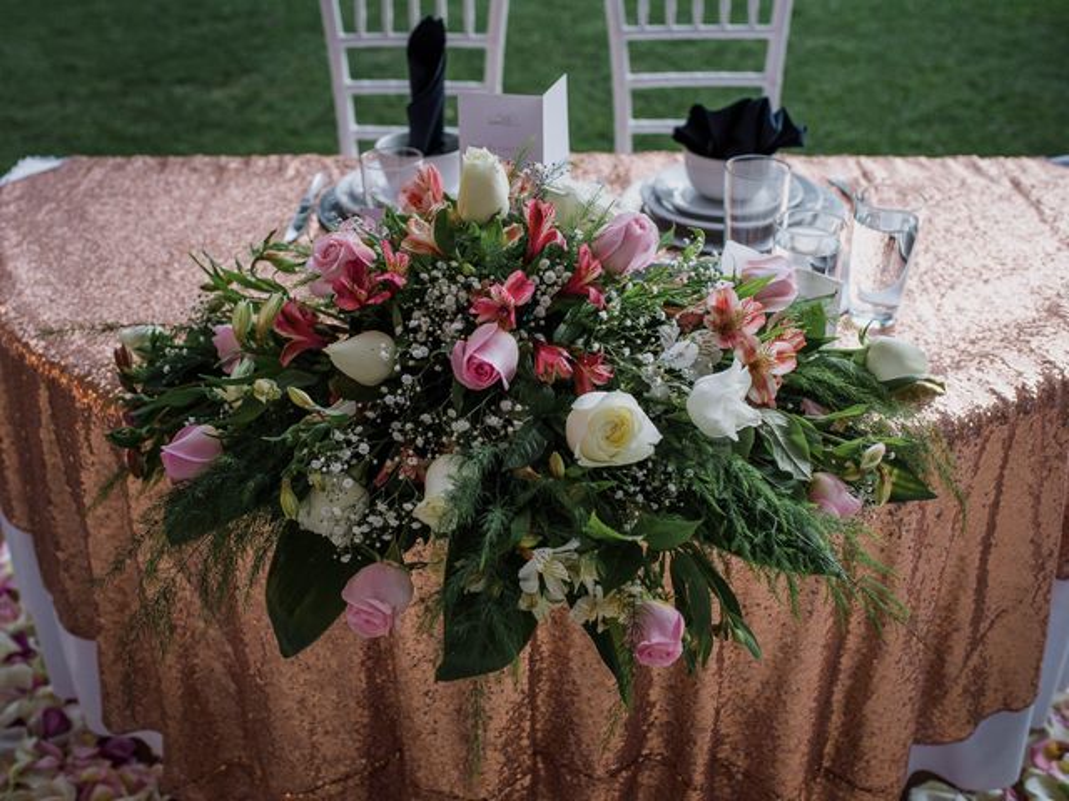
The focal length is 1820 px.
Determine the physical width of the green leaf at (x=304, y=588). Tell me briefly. The green leaf at (x=304, y=588) has a width of 7 centimetres.
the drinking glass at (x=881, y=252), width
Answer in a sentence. Side to side, the width of the drinking glass at (x=881, y=252) is about 6 centimetres.
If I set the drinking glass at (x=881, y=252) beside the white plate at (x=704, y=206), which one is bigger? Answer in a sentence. Comparing the drinking glass at (x=881, y=252) and the white plate at (x=704, y=206), the one that measures more along its longest axis is the white plate.
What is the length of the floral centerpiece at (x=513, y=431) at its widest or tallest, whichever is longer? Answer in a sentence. Lengthwise, the floral centerpiece at (x=513, y=431) comes in at around 72 centimetres.
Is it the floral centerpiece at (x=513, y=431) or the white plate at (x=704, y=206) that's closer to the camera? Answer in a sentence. The nearer to the camera, of the floral centerpiece at (x=513, y=431) and the white plate at (x=704, y=206), is the floral centerpiece.
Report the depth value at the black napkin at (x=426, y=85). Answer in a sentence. The black napkin at (x=426, y=85) has a depth from the camera of 219 centimetres.
